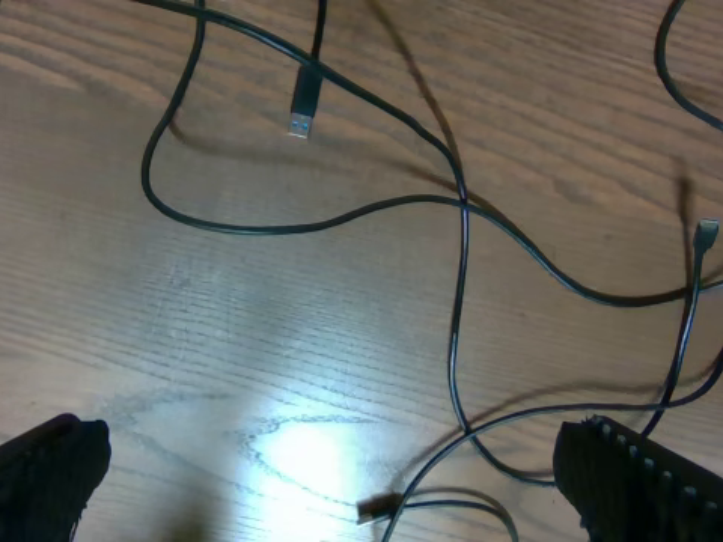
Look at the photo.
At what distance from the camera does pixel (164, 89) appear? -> About 29.1 cm.
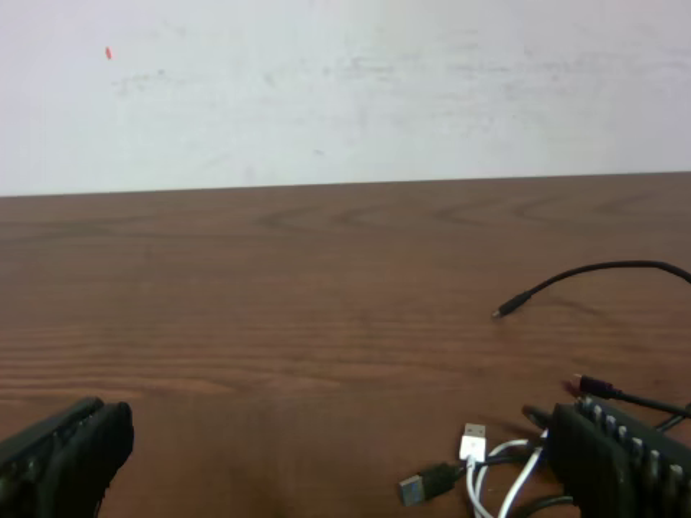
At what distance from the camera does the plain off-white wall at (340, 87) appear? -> About 54.4 cm.
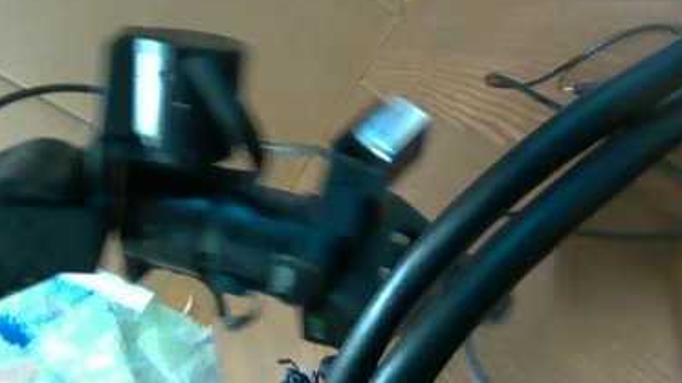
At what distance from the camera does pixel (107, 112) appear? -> About 27.6 cm.
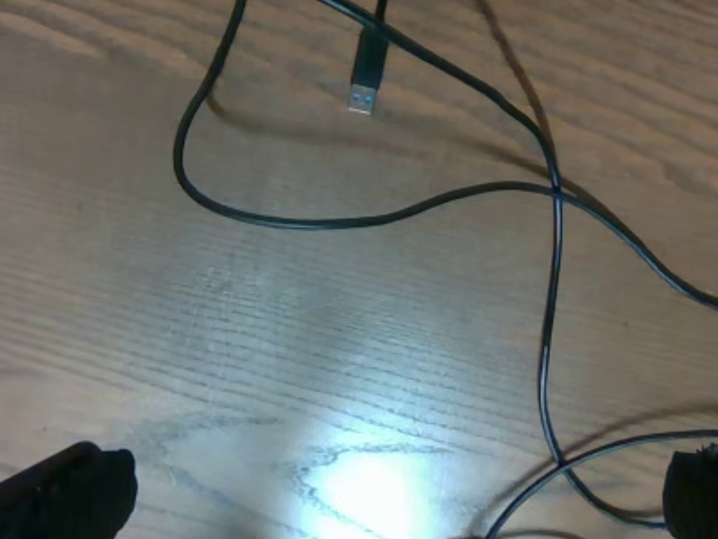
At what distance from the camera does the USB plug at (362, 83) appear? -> About 30.1 cm.
